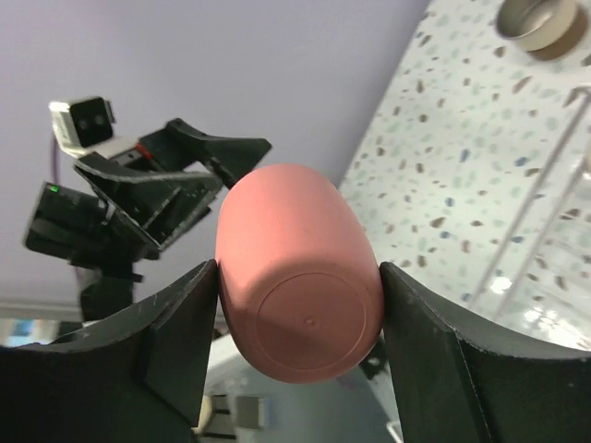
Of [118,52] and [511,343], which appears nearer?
[511,343]

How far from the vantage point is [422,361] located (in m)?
0.093

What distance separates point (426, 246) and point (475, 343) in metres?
0.540

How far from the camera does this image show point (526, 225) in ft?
1.490

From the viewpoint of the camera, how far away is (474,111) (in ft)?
1.803

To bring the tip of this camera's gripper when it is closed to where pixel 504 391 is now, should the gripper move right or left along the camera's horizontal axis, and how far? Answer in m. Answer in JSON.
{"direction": "right", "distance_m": 0.033}

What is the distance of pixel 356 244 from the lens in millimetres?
128

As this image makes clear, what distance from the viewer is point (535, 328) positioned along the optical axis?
1.394 feet

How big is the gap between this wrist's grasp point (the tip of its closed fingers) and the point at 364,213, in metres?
0.590

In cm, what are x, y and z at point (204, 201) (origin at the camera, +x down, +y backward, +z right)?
(-2.0, -28.1, -7.6)

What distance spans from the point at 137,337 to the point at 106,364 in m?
0.012

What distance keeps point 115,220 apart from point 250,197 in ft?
0.853

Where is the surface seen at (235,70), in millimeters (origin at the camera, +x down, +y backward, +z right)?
(-278, -642, -120)

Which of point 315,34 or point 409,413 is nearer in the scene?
point 409,413

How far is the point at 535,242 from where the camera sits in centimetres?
44.2

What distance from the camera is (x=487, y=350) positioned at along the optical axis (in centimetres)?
6.1

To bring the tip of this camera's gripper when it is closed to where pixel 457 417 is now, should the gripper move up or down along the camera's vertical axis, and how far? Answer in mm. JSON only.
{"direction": "down", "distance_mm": 21}

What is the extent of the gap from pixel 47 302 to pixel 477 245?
809 millimetres

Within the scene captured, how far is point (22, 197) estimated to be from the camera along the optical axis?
61.7 centimetres

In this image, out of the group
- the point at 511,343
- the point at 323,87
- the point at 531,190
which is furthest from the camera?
the point at 323,87

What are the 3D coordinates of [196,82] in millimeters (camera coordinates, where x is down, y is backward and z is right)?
(-252, -629, -186)

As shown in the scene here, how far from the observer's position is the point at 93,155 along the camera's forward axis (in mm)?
299

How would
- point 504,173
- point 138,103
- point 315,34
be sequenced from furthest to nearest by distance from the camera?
point 315,34 > point 138,103 > point 504,173

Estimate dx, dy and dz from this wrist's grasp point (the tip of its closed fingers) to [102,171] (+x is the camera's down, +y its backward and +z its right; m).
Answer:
(-0.062, -0.134, -0.156)

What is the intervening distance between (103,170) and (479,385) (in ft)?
0.985

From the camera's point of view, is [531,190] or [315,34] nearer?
[531,190]

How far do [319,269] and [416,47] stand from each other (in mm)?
701
